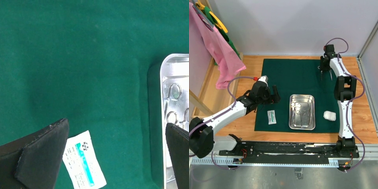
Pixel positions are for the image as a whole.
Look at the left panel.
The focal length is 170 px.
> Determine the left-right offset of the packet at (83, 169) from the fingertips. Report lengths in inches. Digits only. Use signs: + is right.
-1.9
